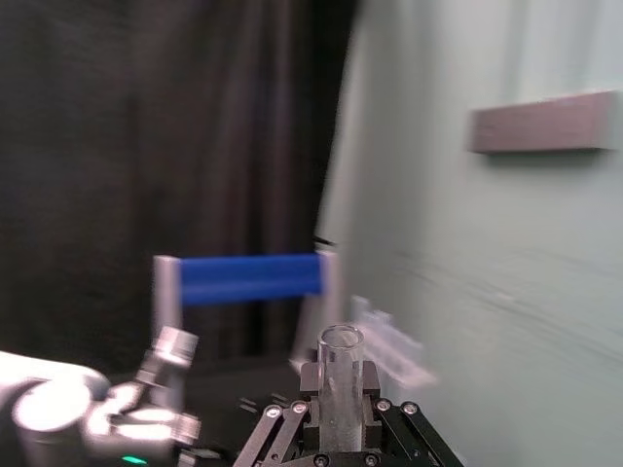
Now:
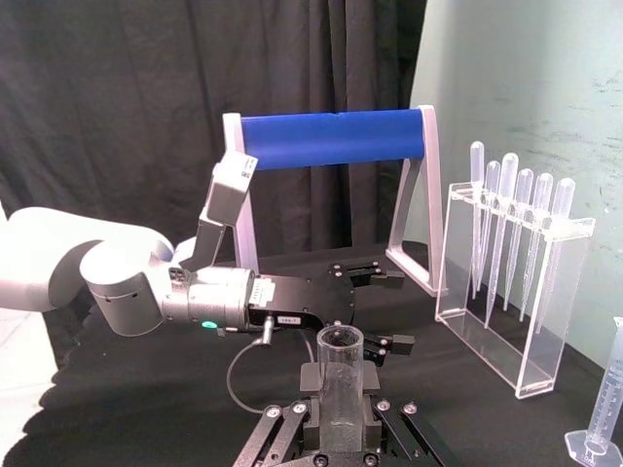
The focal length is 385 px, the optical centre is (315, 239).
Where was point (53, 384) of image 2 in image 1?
out of view
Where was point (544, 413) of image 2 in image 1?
out of view
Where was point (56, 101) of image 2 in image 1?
out of view
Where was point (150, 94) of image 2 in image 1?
out of view
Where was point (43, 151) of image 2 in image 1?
out of view
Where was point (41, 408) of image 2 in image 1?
out of view
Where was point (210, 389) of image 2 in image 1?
out of view
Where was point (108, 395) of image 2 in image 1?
out of view
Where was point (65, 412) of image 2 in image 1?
out of view
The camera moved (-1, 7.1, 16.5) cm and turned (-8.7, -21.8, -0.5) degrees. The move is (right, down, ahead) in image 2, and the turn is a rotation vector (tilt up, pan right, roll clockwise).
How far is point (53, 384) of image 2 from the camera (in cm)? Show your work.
Same point in image 1: out of view, so can't triangulate
Depth by eye ≈ 43.6 cm
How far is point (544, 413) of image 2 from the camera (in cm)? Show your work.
Same point in image 1: out of view, so can't triangulate
Depth by eye ≈ 37.1 cm
